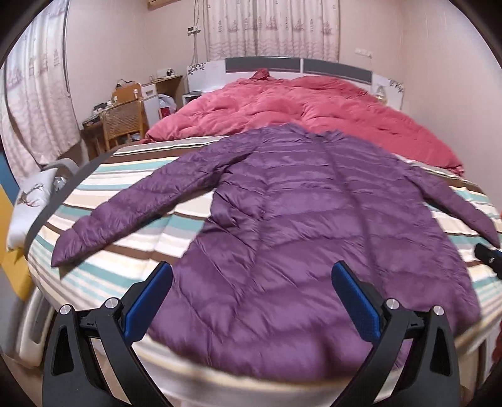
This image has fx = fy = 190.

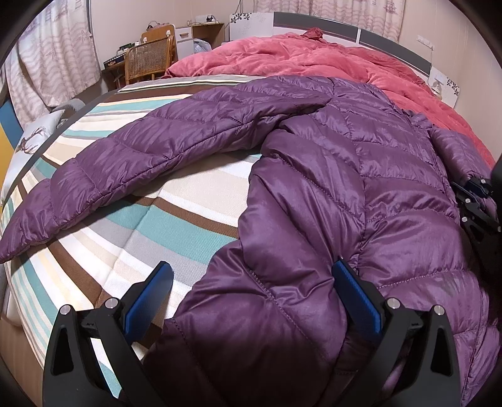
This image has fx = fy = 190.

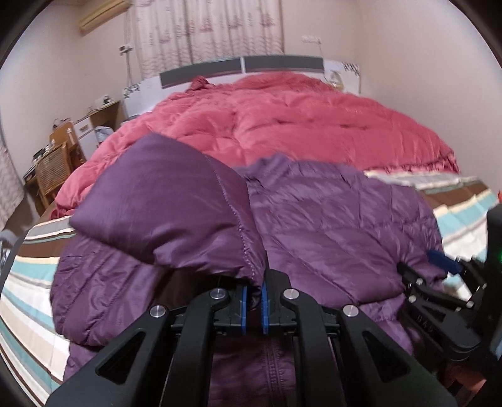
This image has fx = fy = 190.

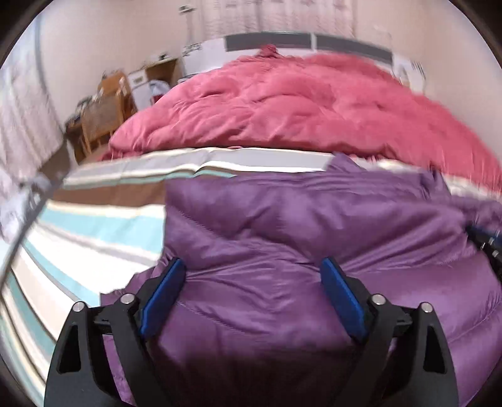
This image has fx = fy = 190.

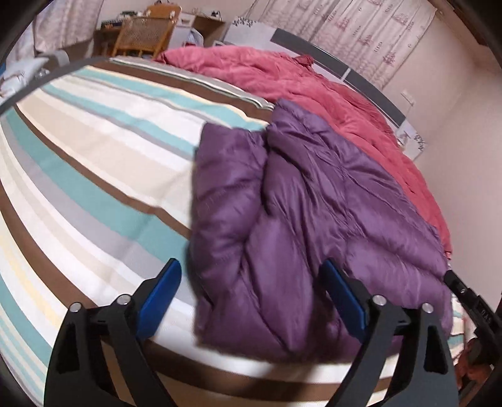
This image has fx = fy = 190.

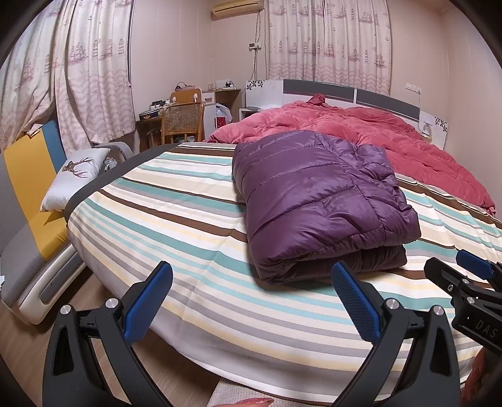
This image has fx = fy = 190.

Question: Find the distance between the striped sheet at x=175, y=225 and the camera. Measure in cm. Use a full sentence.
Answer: The picture puts the striped sheet at x=175, y=225 at a depth of 31.9 centimeters.

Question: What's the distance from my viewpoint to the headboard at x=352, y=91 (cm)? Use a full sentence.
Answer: From the lens, the headboard at x=352, y=91 is about 178.3 centimeters away.

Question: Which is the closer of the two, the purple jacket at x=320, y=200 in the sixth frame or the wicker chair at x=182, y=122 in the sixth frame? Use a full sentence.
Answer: Comparing the purple jacket at x=320, y=200 in the sixth frame with the wicker chair at x=182, y=122 in the sixth frame, the nearer to the camera is the purple jacket.

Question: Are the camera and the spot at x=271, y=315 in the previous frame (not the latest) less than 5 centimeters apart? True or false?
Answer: false

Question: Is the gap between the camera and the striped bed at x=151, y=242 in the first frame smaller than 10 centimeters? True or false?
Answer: false

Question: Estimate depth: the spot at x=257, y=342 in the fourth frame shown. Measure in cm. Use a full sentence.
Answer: Along the camera's viewing axis, the spot at x=257, y=342 in the fourth frame shown is 7.6 centimeters out.

